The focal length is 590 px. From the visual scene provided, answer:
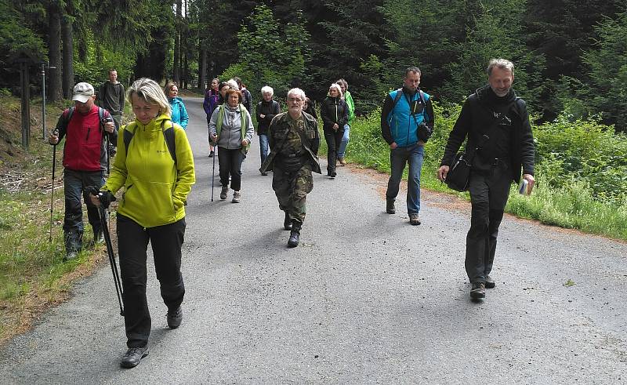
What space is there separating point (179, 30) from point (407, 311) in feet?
172

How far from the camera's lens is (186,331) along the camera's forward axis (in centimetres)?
498

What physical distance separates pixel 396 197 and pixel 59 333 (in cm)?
657

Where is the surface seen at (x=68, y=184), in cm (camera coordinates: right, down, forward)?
(-297, -10, 711)

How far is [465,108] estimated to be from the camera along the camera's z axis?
5812mm

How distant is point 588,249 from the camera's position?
7609 millimetres

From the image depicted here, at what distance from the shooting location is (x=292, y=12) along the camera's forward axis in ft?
98.1

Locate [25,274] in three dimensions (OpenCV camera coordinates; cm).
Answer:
(-335, 96, 682)

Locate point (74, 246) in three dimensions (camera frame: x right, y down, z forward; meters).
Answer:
(-2.96, 0.67, 7.27)

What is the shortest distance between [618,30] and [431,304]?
56.5 ft

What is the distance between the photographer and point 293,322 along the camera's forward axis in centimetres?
516

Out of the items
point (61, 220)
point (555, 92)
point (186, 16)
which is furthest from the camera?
point (186, 16)

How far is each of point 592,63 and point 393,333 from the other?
58.7ft

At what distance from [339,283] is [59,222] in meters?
5.42

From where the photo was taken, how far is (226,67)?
39062 millimetres

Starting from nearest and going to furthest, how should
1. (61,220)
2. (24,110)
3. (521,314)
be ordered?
1. (521,314)
2. (61,220)
3. (24,110)

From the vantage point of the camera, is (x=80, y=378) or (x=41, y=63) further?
(x=41, y=63)

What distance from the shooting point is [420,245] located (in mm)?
7684

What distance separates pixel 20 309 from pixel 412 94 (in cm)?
588

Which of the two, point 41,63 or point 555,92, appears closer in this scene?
point 41,63

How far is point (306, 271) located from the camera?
661cm

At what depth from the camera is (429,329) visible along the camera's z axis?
16.4 feet
